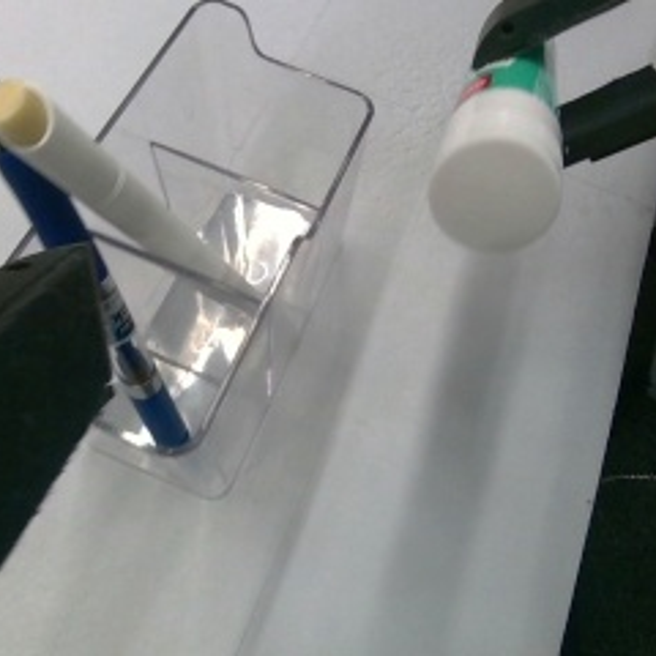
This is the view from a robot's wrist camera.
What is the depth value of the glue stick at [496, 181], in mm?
121 mm from the camera.
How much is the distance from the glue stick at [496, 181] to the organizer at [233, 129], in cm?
My estimate is 13.5 cm.
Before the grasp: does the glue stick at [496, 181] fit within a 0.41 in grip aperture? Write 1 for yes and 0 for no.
0
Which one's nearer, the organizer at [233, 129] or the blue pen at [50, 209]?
The blue pen, I think.
